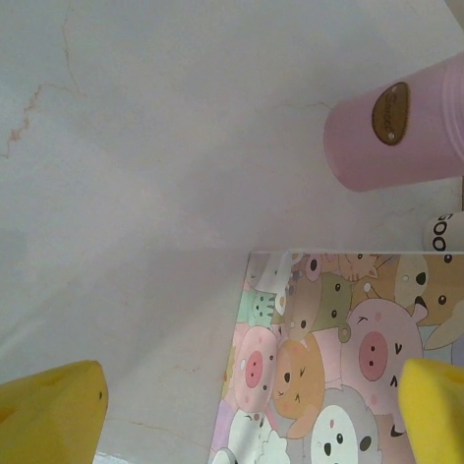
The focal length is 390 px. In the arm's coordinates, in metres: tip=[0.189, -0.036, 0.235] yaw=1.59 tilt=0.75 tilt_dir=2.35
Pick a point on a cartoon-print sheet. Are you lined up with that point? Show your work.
Cartoon-print sheet: at (329, 326)
Spot straight below the gripper: (81, 296)
Error right in the picture ≈ 0.130 m
Error up in the picture ≈ -0.018 m
Picture right, in the arm's axes = (cos(yaw), sin(yaw)) = (cos(1.59), sin(1.59)) = (-0.019, 1.000)
Picture up, in the arm's axes = (-sin(yaw), cos(yaw)) = (-1.000, -0.019)
Move = error right · picture right + error up · picture up = 0.130 · (-0.019, 1.000) + (-0.018) · (-1.000, -0.019) = (0.016, 0.130) m
Goal = tip + move = (0.189, -0.036) + (0.016, 0.130) = (0.205, 0.094) m
Length of the move = √(0.016² + 0.130²) = 0.131 m
Lined up (within 0.02 m)? 0.131 ≥ 0.02, so no
